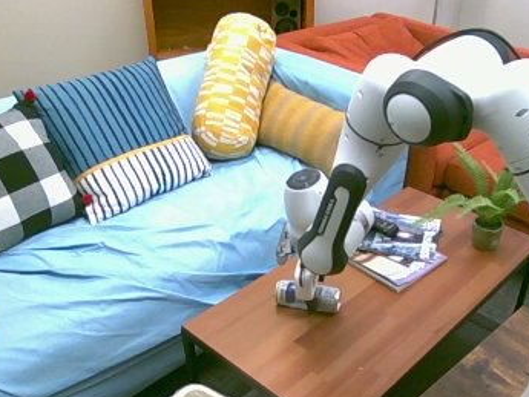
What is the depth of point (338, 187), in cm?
99.6
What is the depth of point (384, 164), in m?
0.971
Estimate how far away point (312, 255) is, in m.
1.099
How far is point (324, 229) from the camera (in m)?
1.057
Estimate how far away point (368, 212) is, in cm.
115.1
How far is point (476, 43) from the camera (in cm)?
81.2
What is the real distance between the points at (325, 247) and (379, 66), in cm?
33.0
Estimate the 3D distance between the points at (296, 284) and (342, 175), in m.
0.324
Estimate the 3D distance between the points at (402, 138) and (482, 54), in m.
0.182
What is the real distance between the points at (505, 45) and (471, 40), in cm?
5.2
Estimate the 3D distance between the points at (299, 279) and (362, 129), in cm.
37.4
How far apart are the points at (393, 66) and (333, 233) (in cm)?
30.5
